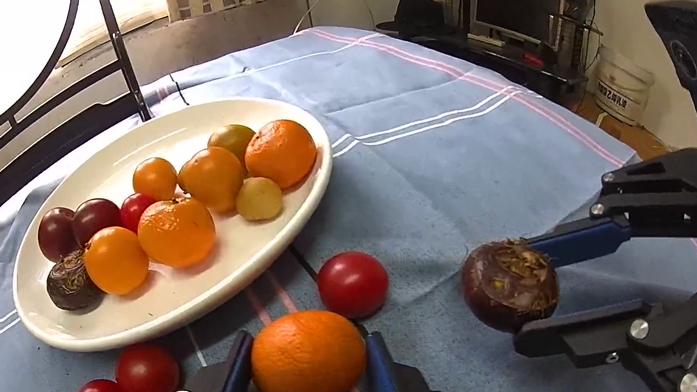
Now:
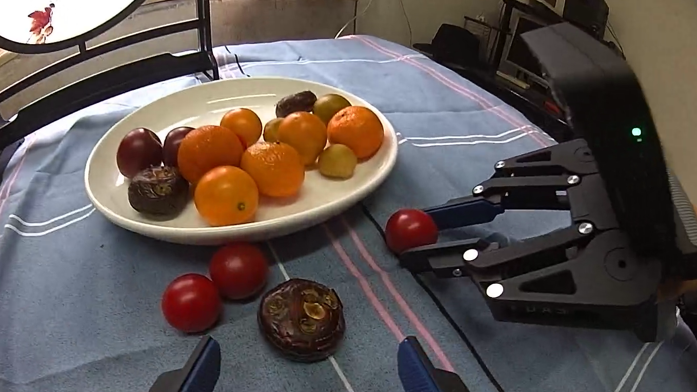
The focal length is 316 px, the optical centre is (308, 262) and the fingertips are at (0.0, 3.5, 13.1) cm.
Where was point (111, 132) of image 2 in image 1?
[40, 213]
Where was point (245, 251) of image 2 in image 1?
[146, 352]
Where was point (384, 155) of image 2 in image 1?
[315, 177]
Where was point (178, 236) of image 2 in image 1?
[76, 349]
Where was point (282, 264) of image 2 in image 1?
[201, 352]
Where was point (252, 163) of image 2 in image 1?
[144, 236]
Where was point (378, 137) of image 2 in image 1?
[308, 153]
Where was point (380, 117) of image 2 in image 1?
[310, 126]
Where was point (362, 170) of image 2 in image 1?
[294, 201]
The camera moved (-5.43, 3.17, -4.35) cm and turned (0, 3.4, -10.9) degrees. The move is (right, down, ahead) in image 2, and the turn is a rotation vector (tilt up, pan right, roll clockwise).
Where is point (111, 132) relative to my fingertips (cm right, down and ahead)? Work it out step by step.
Match in image 1: (40, 213)
Lens distortion: too large to triangulate
Depth ~ 23.2 cm
Right of the camera ~ -18.2 cm
Down from the camera ~ -12.0 cm
From the fingertips = (right, down, depth) - fingertips = (-18.2, -12.0, 23.2) - (0.0, 3.5, 13.1) = (-18.2, -15.5, 10.1) cm
Between the fingers? no
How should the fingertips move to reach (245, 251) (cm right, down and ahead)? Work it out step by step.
Match in image 1: (146, 352)
Lens distortion: too large to triangulate
Depth ~ 16.2 cm
Right of the camera = (x - centre x) * depth / focal length = (245 - 308) * 16.2 / 316 = -3.2 cm
Down from the camera = (y - centre y) * depth / focal length = (251 - 262) * 16.2 / 316 = -0.6 cm
From the fingertips = (right, down, depth) - fingertips = (-3.2, -0.6, 16.2) - (0.0, 3.5, 13.1) = (-3.2, -4.1, 3.1) cm
Between the fingers? no
